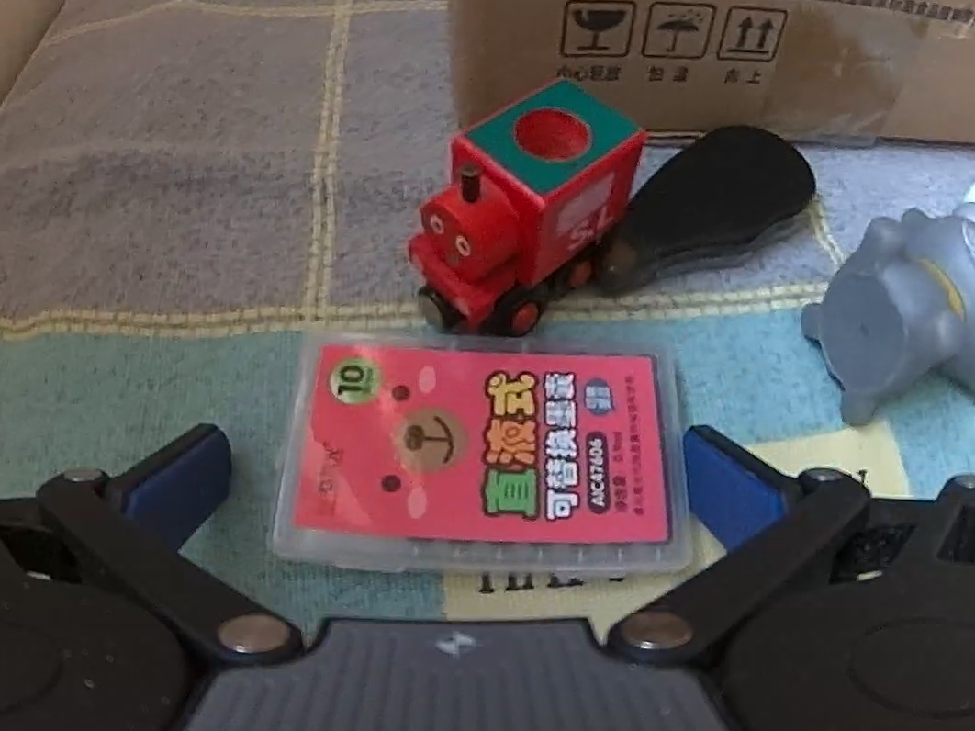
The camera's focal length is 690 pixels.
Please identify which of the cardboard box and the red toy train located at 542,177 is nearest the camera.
The red toy train
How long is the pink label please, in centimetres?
7.8 centimetres
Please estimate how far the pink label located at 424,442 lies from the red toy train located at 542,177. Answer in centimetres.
6.1 centimetres
